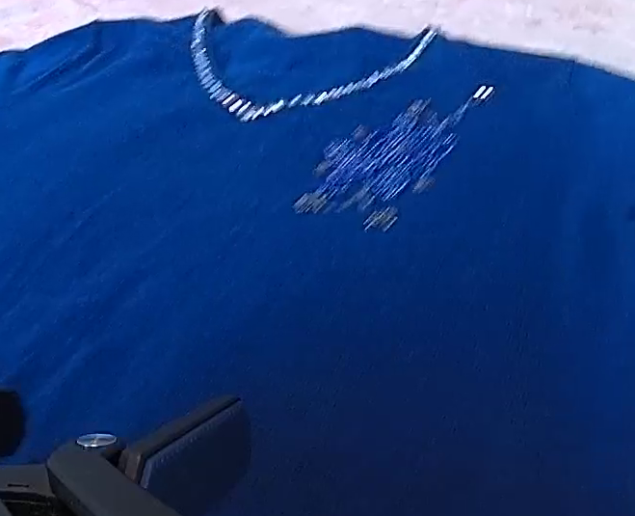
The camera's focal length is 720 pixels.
[INFO] pixel (46, 182) camera distance (centimetres): 34.3
[INFO] pixel (29, 113) depth estimate (centimetres): 41.3
[INFO] viewer distance to pixel (462, 48) (centimetres): 41.6
[INFO] viewer distance to pixel (553, 510) (centimetres): 18.1
[INFO] camera-to-pixel (307, 365) distance (centimetres): 23.5
[INFO] pixel (39, 394) z-depth (centimetres): 23.4
[INFO] line length pixel (46, 182) to pixel (462, 48) (centimetres): 25.2
[INFO] estimated depth of pixel (527, 216) (centimetres): 28.3
